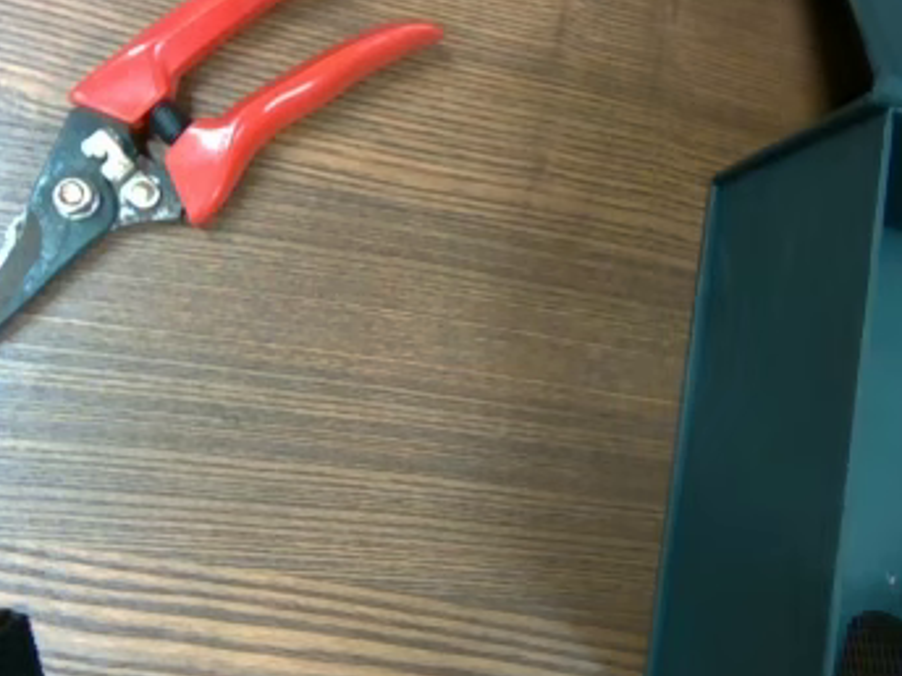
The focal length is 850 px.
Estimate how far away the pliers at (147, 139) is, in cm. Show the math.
True span ~ 5.1 cm
Edge pixels: (93, 71), (210, 219)
Span in pixels = sqrt((210 - 93)**2 + (219 - 71)**2) = 189 px
Depth = focal length * true span / span in pixels = 850 * 5.1 / 189 = 22.9 cm
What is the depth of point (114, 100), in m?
0.24
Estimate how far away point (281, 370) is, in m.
0.26
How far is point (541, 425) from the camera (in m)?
0.27
